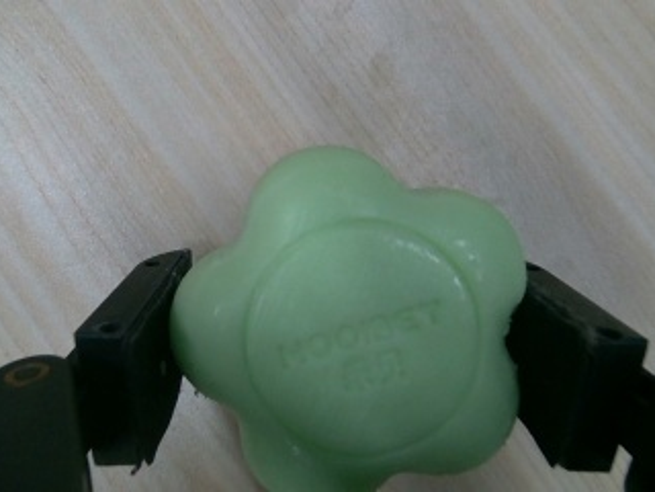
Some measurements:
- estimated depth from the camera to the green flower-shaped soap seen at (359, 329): 0.069 m
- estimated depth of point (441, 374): 0.071 m
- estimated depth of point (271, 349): 0.068 m
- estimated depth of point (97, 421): 0.065 m
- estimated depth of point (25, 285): 0.100 m
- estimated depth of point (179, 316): 0.074 m
